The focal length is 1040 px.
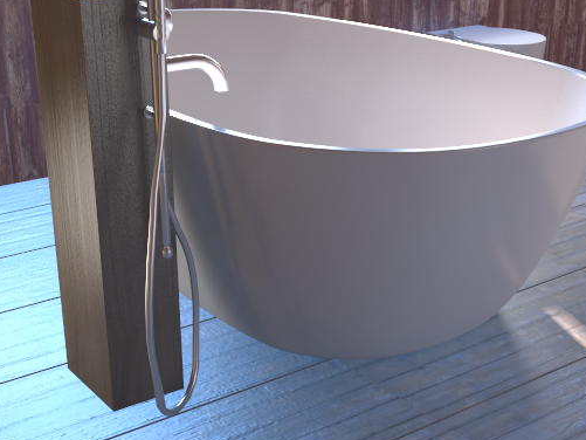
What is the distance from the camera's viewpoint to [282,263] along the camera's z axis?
241 centimetres

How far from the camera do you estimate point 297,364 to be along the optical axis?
265 cm

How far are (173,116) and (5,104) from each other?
1.73m

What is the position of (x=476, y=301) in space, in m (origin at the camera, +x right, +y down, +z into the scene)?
(0.46, 0.20, 2.57)

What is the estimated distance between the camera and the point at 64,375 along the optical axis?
2.61 m

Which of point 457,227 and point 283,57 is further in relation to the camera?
point 283,57

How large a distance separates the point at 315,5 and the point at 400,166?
2609mm

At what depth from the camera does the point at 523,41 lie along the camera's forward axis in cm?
463

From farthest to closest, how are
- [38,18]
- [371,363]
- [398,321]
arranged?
[371,363] → [398,321] → [38,18]

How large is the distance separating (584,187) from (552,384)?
1.58 metres

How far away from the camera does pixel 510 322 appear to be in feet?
9.43

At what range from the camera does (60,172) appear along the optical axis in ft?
7.85

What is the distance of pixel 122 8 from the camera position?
217 centimetres

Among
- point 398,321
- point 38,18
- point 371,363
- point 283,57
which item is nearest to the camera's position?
point 38,18

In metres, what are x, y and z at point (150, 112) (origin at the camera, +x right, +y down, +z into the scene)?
(-0.31, -0.23, 2.25)

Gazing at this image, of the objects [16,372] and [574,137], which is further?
[16,372]

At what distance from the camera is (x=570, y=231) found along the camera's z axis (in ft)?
11.6

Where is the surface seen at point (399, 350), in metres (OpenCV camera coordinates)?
(0.27, 0.33, 2.61)

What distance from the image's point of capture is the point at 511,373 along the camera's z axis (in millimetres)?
2599

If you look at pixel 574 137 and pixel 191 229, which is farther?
pixel 191 229

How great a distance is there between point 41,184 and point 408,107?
4.94 ft

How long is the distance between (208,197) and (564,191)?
85 cm

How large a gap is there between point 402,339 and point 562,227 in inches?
48.6
